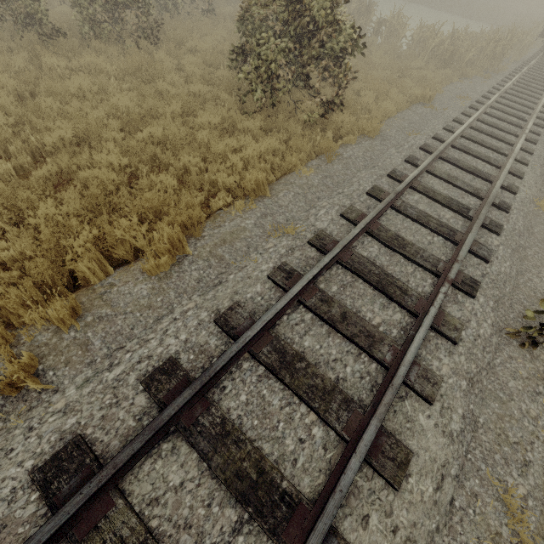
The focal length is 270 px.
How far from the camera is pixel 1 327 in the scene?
2.97 m

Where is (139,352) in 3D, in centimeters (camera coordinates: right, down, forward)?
(-147, 89, 302)

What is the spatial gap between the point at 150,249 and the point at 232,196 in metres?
2.54

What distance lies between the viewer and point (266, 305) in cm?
359

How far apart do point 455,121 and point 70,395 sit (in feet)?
38.7

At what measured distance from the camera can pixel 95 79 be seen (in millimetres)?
7320

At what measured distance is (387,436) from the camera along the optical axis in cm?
278

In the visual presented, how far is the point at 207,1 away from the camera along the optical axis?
523 inches

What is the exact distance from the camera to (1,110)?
6.02 m

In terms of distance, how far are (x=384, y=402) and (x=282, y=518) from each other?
4.60 ft

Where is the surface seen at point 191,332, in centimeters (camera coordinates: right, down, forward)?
(-95, 72, 321)

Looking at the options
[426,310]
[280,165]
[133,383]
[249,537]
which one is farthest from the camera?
[280,165]

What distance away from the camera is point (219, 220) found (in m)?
4.83

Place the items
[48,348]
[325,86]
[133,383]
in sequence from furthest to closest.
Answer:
[325,86], [48,348], [133,383]

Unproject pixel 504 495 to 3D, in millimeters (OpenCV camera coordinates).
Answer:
(2365, 2279, 2768)

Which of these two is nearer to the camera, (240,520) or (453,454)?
(240,520)

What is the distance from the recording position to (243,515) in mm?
2297

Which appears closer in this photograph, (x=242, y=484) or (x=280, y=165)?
(x=242, y=484)

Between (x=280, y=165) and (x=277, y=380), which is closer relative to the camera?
(x=277, y=380)

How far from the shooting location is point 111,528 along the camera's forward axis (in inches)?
82.7

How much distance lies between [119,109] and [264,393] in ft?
24.1

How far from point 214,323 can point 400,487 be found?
2.50m

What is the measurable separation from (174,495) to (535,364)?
4840 millimetres
